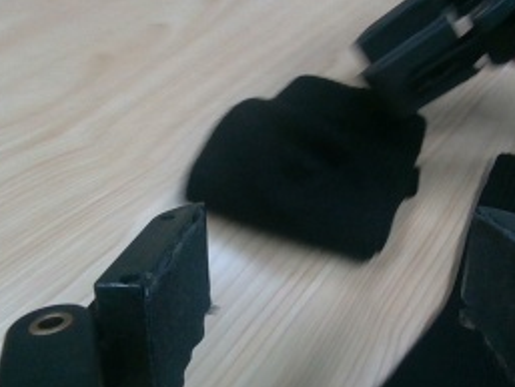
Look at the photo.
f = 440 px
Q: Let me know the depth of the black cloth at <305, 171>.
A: Estimated at 19.5 cm.
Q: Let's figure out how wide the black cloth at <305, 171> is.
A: Somewhere near 9.9 cm.
